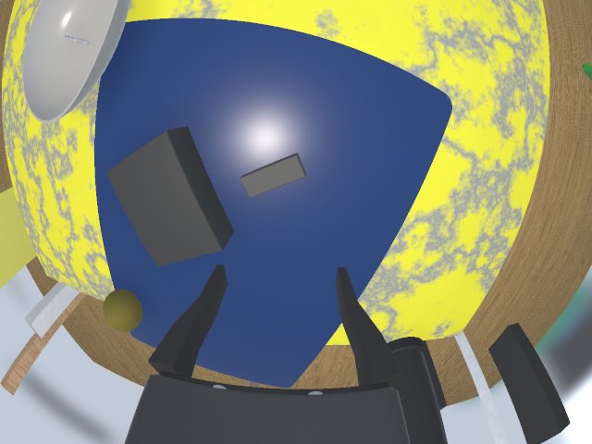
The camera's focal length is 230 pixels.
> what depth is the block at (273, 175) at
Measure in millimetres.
Approximately 188 millimetres.
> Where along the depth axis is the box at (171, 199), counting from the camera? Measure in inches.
About 6.9 inches from the camera.
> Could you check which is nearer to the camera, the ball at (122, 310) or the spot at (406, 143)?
The spot at (406, 143) is in front.
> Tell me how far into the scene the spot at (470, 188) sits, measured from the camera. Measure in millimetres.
Looks like 189 millimetres.
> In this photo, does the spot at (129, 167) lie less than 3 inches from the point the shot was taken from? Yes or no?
No.
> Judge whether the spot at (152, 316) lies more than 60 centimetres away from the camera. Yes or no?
No.
